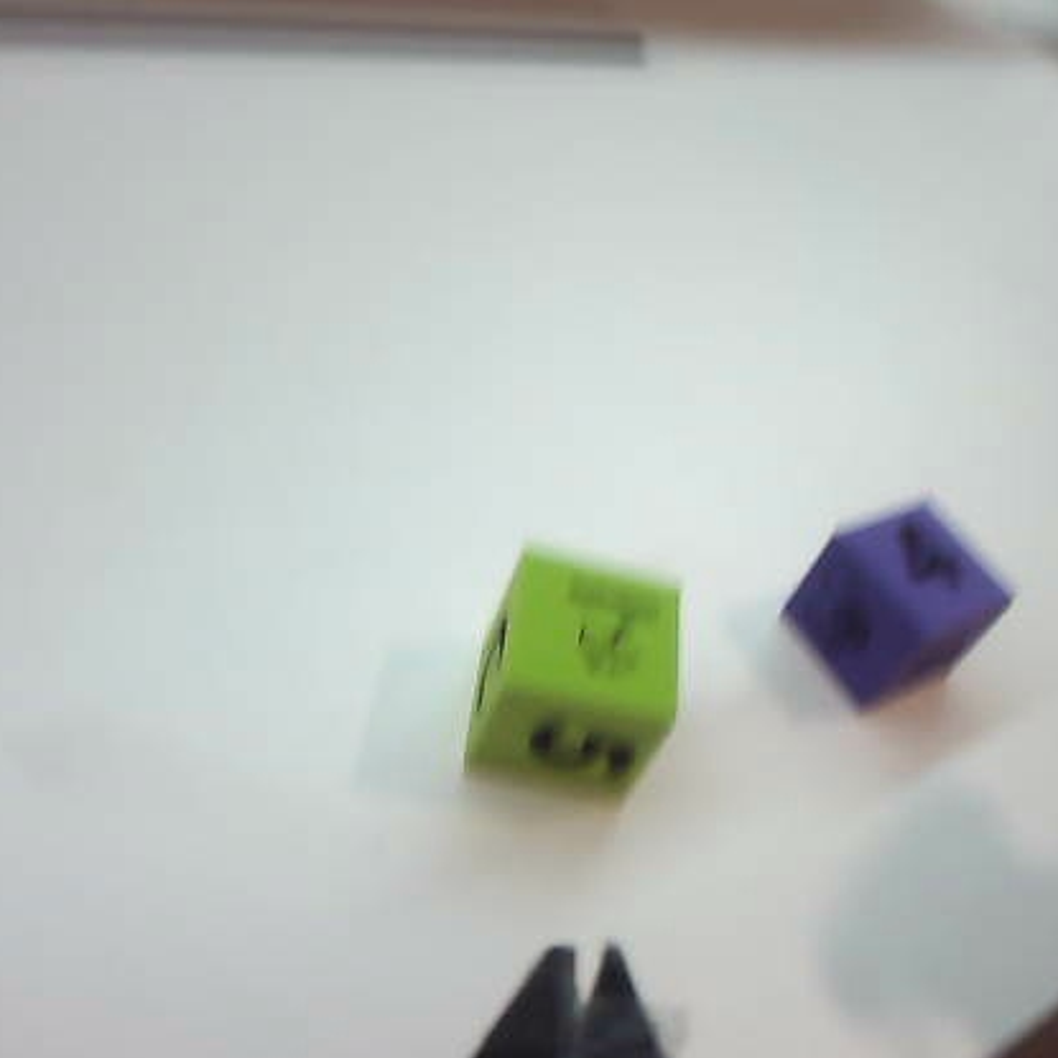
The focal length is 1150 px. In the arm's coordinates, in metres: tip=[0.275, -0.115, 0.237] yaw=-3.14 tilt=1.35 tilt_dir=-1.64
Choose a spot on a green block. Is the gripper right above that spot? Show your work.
Green block: pixel (582, 648)
Spot straight below the gripper: below the image
Gap right in the image ≈ 0.022 m
Gap up in the image ≈ 0.171 m
Image right, in the arm's axes = (cos(yaw), sin(yaw)) = (cos(-3.14), sin(-3.14)) = (-1.000, -0.002)
Image up, in the arm's axes = (-sin(yaw), cos(yaw)) = (0.002, -1.000)
Move = gap right × image right + gap up × image up = 0.022 × (-1.000, -0.002) + 0.171 × (0.002, -1.000) = (-0.022, -0.171) m
Goal = tip + move = (0.275, -0.115) + (-0.022, -0.171) = (0.253, -0.286) m
Length of the move = √((-0.022)² + (-0.171)²) = 0.172 m
Lined up (within 0.02 m)? 0.172 ≥ 0.02, so no
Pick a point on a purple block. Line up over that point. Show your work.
Purple block: pixel (893, 602)
Spot straight below the gripper: below the image
Gap right in the image ≈ 0.126 m
Gap up in the image ≈ 0.227 m
Image right, in the arm's axes = (cos(yaw), sin(yaw)) = (cos(-3.14), sin(-3.14)) = (-1.000, -0.002)
Image up, in the arm's axes = (-sin(yaw), cos(yaw)) = (0.002, -1.000)
Move = gap right × image right + gap up × image up = 0.126 × (-1.000, -0.002) + 0.227 × (0.002, -1.000) = (-0.126, -0.227) m
Goal = tip + move = (0.275, -0.115) + (-0.126, -0.227) = (0.149, -0.342) m
Length of the move = √((-0.126)² + (-0.227)²) = 0.260 m
Lined up before the move (within 0.02 m)? 0.260 ≥ 0.02, so no
